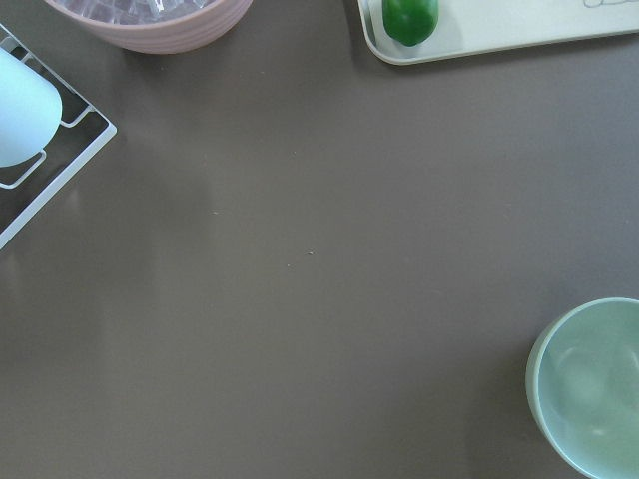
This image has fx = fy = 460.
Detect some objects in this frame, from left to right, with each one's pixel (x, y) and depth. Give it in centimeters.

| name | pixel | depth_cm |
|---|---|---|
| white dish rack | [25, 188] | 40.5 |
| light blue cup | [30, 105] | 31.5 |
| pink bowl | [200, 28] | 36.8 |
| green bell pepper | [408, 22] | 40.1 |
| white tray | [464, 27] | 43.8 |
| light blue cup | [582, 371] | 39.2 |

